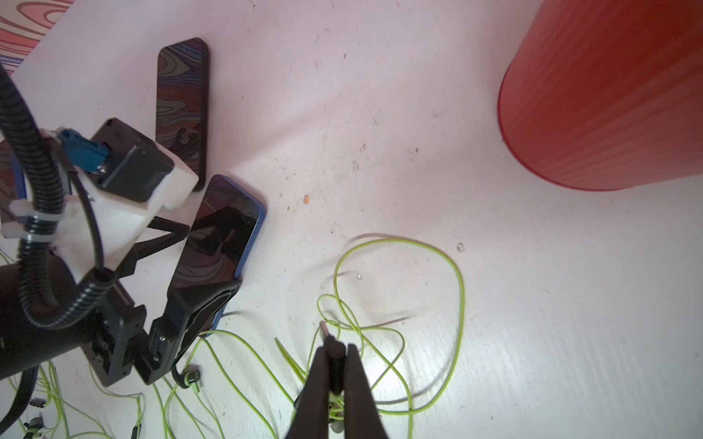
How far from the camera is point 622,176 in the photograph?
0.12 meters

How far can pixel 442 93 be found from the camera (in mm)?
182

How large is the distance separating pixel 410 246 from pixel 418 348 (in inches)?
2.83

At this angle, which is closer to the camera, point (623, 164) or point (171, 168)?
point (623, 164)

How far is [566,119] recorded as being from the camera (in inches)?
4.09

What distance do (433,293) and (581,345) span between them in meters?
0.09

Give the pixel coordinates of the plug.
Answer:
(325, 329)

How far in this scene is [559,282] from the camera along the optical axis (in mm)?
156

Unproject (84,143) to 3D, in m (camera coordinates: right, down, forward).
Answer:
(-0.149, -0.041, 0.143)

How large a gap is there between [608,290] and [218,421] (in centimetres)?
34.0

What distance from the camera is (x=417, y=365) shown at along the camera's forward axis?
0.607 feet

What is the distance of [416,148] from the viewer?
188mm

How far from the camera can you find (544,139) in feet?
0.41

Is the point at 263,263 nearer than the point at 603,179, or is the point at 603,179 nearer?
the point at 603,179

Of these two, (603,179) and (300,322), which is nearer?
(603,179)

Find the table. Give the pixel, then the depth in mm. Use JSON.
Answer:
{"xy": [380, 152], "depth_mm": 198}

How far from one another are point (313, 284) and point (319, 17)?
22.0 cm

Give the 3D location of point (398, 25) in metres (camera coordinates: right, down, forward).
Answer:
(0.047, -0.143, 0.194)

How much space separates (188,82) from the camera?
26.6cm
